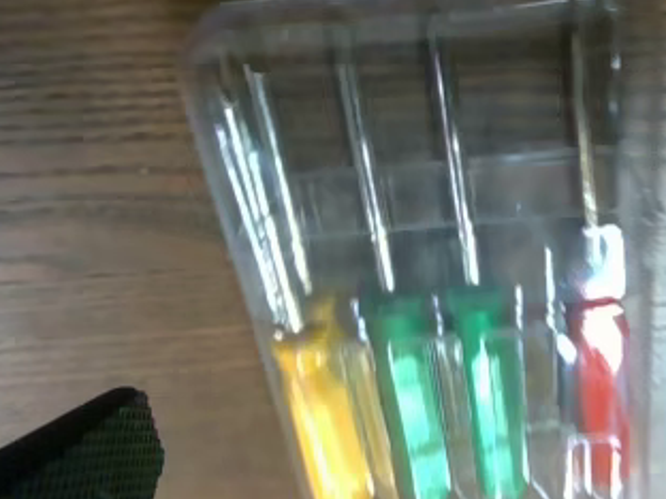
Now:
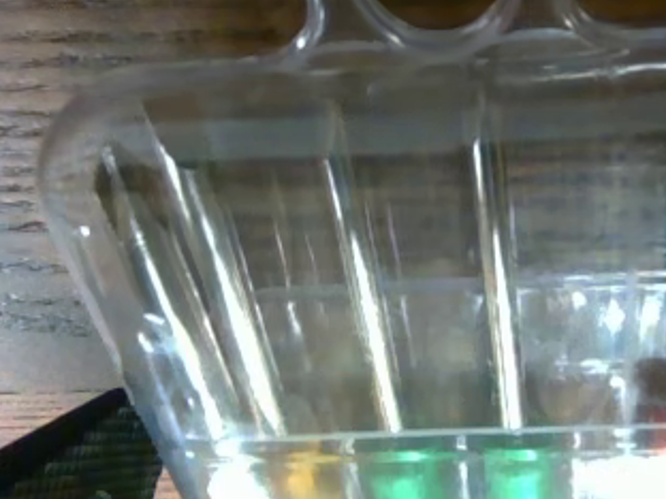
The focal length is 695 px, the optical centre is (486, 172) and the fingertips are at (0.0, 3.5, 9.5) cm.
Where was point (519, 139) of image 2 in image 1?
[461, 52]
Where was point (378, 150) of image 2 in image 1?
[376, 66]
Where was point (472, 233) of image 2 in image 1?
[437, 127]
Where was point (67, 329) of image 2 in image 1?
[152, 220]
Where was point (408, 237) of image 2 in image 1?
[395, 133]
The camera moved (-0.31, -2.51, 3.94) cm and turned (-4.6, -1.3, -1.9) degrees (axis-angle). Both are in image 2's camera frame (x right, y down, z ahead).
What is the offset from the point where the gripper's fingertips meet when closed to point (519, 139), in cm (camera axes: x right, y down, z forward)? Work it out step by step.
Match in image 1: (461, 52)
Lens distortion: small
Corrected for the turn = (461, 52) rotated by (4.6, 1.3, 1.9) degrees = (481, -7)
Disparity in y = -7 − 139 = -146 px
Pixels from centre = -7 − 172 = -179 px
Depth = (focal length × move down − pixels from centre × move ahead) ÷ disparity = (695 × (-2.51) − (-179) × 3.94) ÷ (-146) = (-1744.45 − (-705.26)) ÷ (-146) = -1039.19 ÷ (-146) = 7.1 cm
Right of the camera = (x − centre x) × depth ÷ focal length = (519 − 486) × 7.1 ÷ 695 = 0.3 cm
Down from the camera = (y − centre y) × depth ÷ focal length = (139 − 172) × 7.1 ÷ 695 = -0.3 cm
From the fingertips = (right, down, depth) − fingertips = (0.3, -0.3, 7.1) − (0.0, 3.5, 9.5) = (0.3, -3.8, -2.4) cm
Is that point where the fingertips would close? no
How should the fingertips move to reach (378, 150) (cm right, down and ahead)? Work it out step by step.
Match in image 1: (376, 66)
Lens distortion: small
Corrected for the turn = (376, 66) rotated by (4.6, 1.3, 1.9) degrees = (395, 5)
Disparity in y = 5 − 150 = -145 px
Pixels from centre = 5 − 172 = -167 px
Depth = (focal length × move down − pixels from centre × move ahead) ÷ disparity = (695 × (-2.51) − (-167) × 3.94) ÷ (-145) = (-1744.45 − (-657.98)) ÷ (-145) = -1086.47 ÷ (-145) = 7.5 cm
Right of the camera = (x − centre x) × depth ÷ focal length = (378 − 486) × 7.5 ÷ 695 = -1.2 cm
Down from the camera = (y − centre y) × depth ÷ focal length = (150 − 172) × 7.5 ÷ 695 = -0.2 cm
From the fingertips = (right, down, depth) − fingertips = (-1.2, -0.2, 7.5) − (0.0, 3.5, 9.5) = (-1.2, -3.7, -2.0) cm
Is that point where the fingertips would close? no
